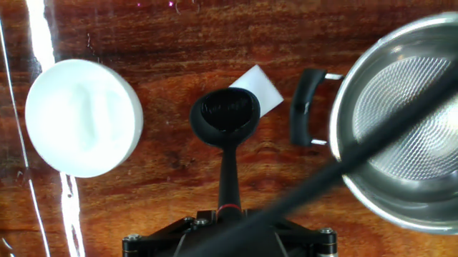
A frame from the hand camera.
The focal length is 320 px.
Q: How wide should I open the fingers to get around the white bowl at pixel <84, 113>, in centimeters?
A: About 18.6cm.
Q: Which of these is closer to the viewer: the white bowl at pixel <84, 113> or the handle at pixel <312, 78>?
A: It's the handle.
